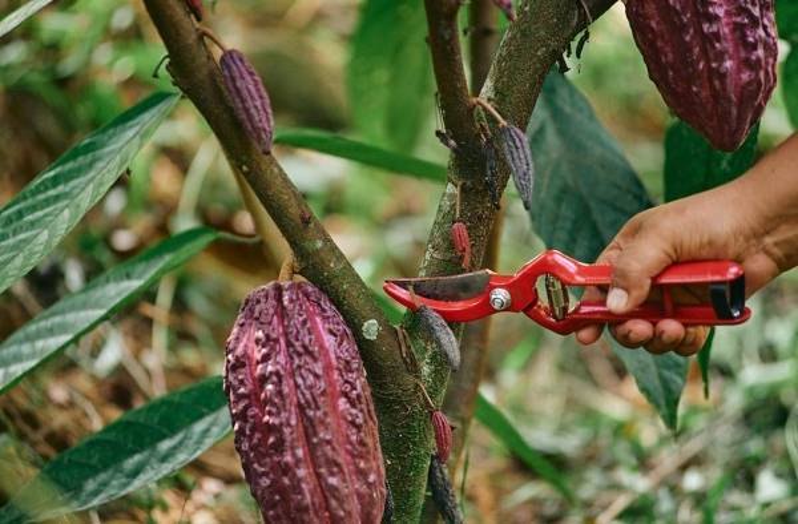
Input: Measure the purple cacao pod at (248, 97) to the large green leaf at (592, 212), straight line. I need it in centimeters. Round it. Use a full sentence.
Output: The estimated distance from the large green leaf at (592, 212) to the purple cacao pod at (248, 97) is 39 cm.
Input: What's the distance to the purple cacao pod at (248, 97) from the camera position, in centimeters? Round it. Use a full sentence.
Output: Looking through the camera, the purple cacao pod at (248, 97) is about 83 cm away.
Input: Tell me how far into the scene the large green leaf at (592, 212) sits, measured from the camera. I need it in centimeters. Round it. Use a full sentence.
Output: From the look of it, the large green leaf at (592, 212) is 116 cm from the camera.
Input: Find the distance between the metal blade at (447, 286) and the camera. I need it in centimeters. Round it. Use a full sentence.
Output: From where the picture was taken, the metal blade at (447, 286) is about 93 cm away.
